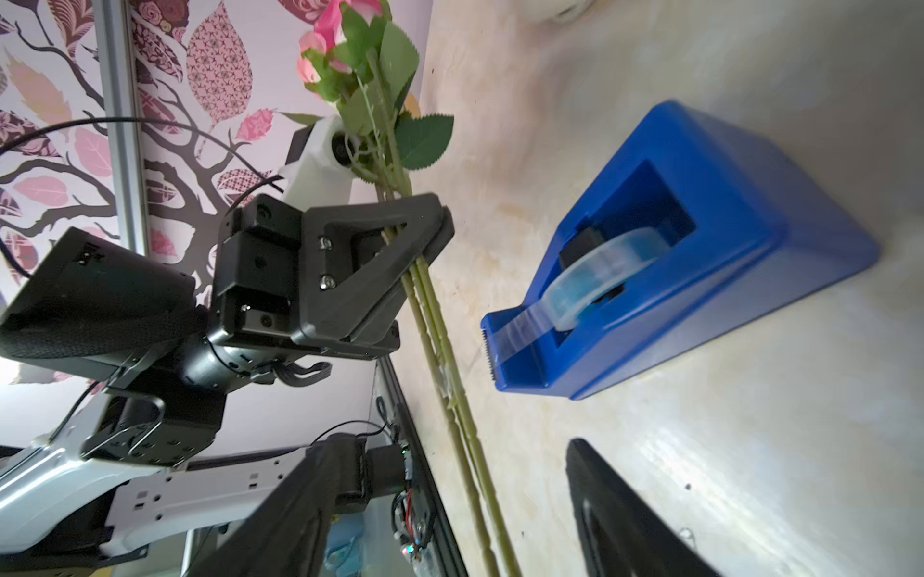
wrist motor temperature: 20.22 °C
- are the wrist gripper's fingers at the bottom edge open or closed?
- open, with a gap between them
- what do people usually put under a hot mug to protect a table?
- a coaster
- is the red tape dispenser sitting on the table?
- it's blue, not red
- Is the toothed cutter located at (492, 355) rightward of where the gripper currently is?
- yep
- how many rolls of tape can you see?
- one
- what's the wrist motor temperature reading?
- 20.22 °C
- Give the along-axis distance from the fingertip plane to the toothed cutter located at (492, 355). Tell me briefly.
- 9.2 centimetres.
